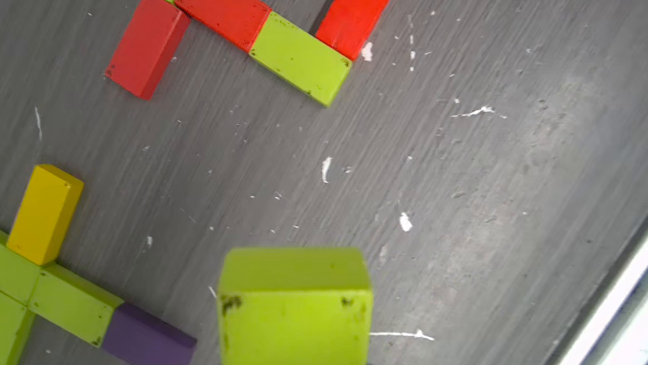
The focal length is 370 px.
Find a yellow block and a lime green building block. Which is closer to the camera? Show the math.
Yellow block: at (53, 190), depth ~ 25.8 cm
Lime green building block: at (289, 51), depth ~ 22.8 cm
Comparison: 22.8 < 25.8
Closer: lime green building block
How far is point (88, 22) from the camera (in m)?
0.26
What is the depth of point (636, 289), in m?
0.22
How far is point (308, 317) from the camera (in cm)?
7.2
